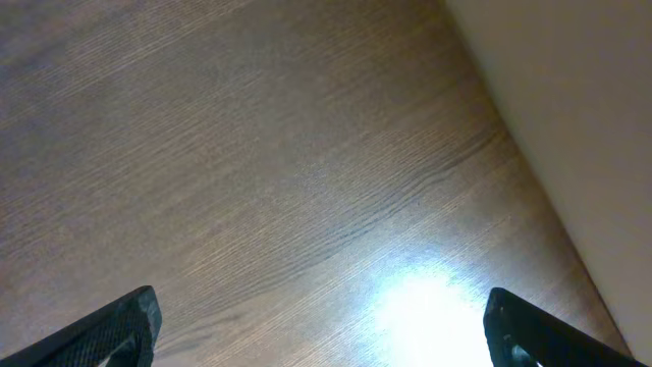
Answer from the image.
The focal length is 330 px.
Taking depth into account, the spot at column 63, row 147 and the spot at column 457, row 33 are 43.8 centimetres apart.
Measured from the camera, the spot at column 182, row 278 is 33.1 centimetres away.
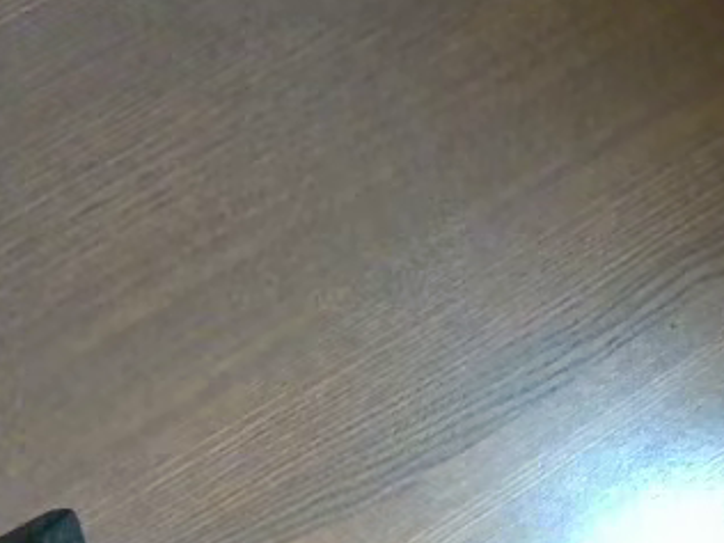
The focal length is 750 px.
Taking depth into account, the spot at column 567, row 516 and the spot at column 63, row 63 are 31.4 centimetres apart.
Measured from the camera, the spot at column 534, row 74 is 35.8 centimetres away.
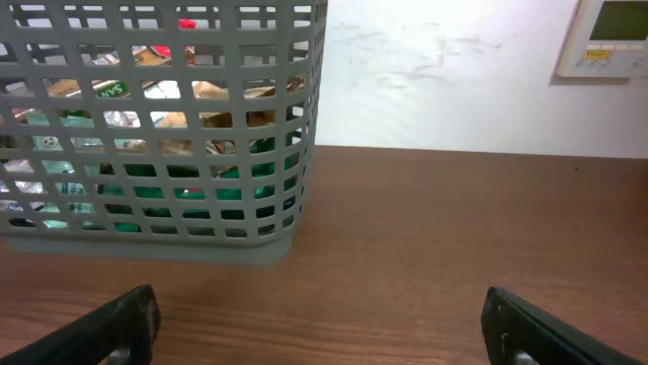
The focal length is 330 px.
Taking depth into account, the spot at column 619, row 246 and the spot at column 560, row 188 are 13.6 centimetres apart.
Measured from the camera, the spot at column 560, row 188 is 49.2 centimetres away.
